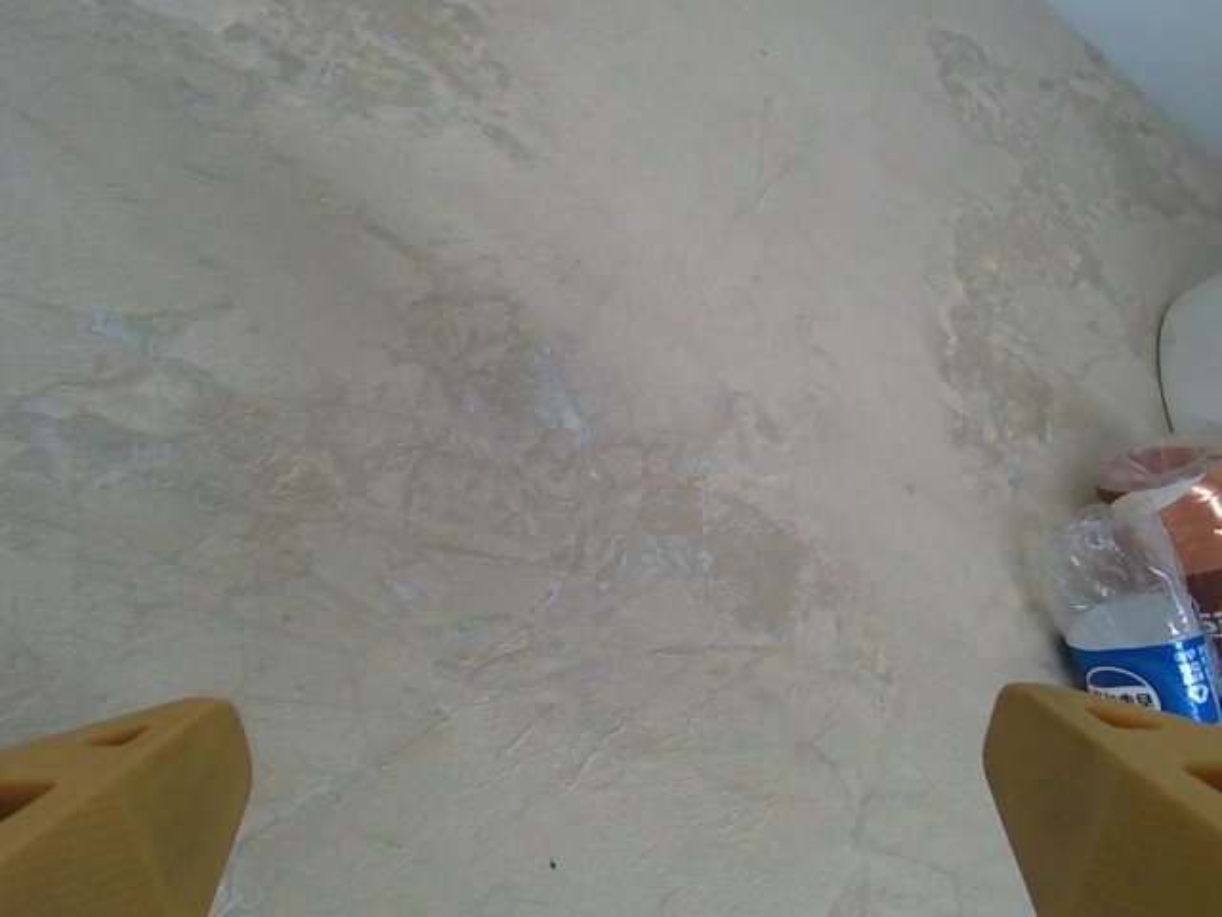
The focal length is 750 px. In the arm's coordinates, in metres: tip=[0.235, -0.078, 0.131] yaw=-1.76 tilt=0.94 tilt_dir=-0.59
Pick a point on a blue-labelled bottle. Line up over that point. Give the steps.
Blue-labelled bottle: pixel (1140, 642)
Spot straight below the gripper: (389, 736)
Gap right in the picture ≈ 0.274 m
Gap up in the picture ≈ 0.037 m
Picture right, in the arm's axes = (cos(yaw), sin(yaw)) = (cos(-1.76), sin(-1.76)) = (-0.188, -0.982)
Picture up, in the arm's axes = (-sin(yaw), cos(yaw)) = (0.982, -0.188)
Move = gap right × picture right + gap up × picture up = 0.274 × (-0.188, -0.982) + 0.037 × (0.982, -0.188) = (-0.015, -0.276) m
New position = tip + move = (0.235, -0.078) + (-0.015, -0.276) = (0.220, -0.354) m
Length of the move = √((-0.015)² + (-0.276)²) = 0.276 m
Already lined up (within 0.02 m)? 0.276 ≥ 0.02, so no
